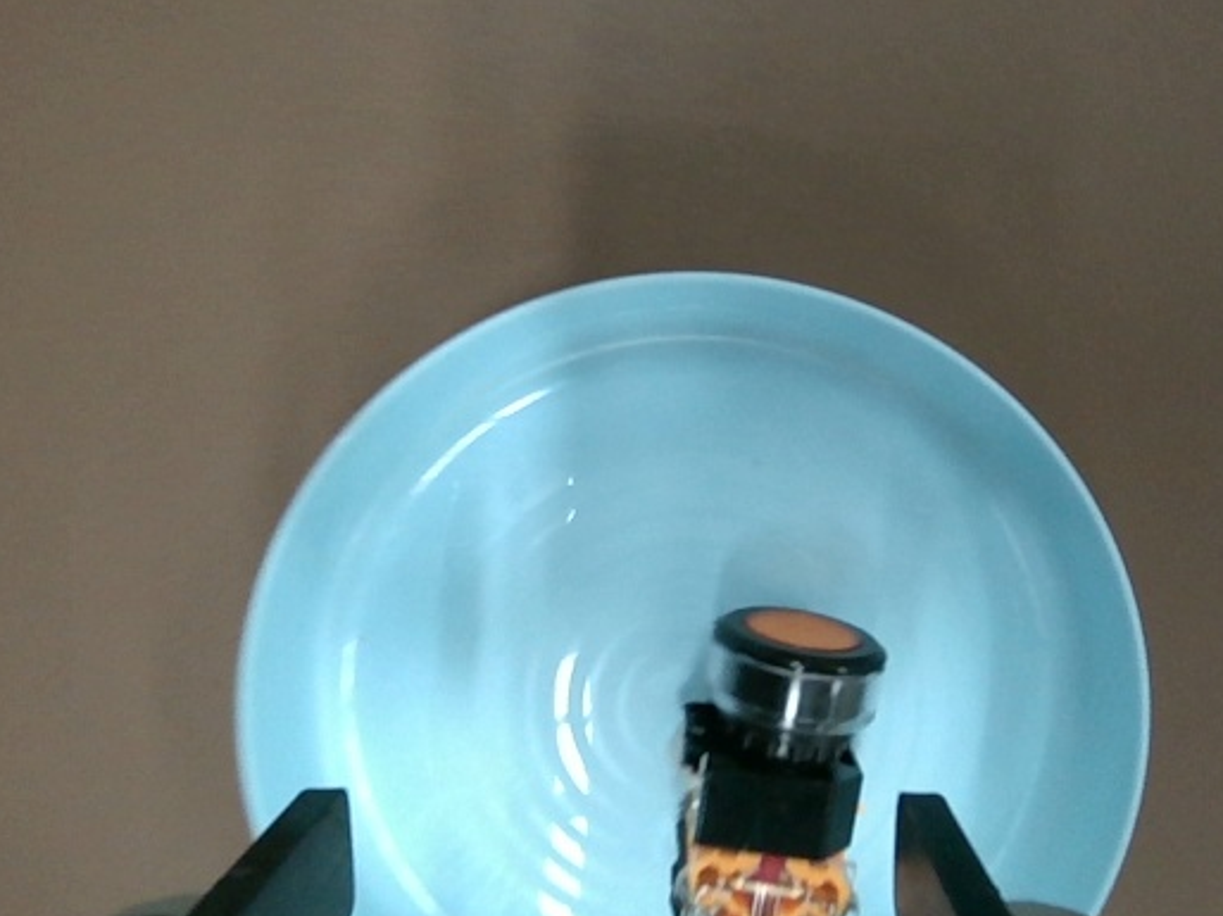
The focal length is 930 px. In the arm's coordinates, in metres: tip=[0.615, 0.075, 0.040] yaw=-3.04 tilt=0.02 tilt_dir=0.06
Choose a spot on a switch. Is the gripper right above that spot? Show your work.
Switch: pixel (781, 791)
Spot straight below the gripper: (639, 763)
Gap right in the picture: about 0.028 m
Gap up in the picture: about 0.003 m
Picture right, in the arm's axes = (cos(yaw), sin(yaw)) = (cos(-3.04), sin(-3.04)) = (-0.995, -0.101)
Picture up, in the arm's axes = (-sin(yaw), cos(yaw)) = (0.101, -0.995)
Move = gap right * picture right + gap up * picture up = 0.028 * (-0.995, -0.101) + 0.003 * (0.101, -0.995) = (-0.028, -0.006) m
Target = tip + move = (0.615, 0.075) + (-0.028, -0.006) = (0.587, 0.069) m
Distance to move = sqrt((-0.028)^2 + (-0.006)^2) = 0.029 m
Lined up (within 0.02 m)? 0.029 >= 0.02, so no
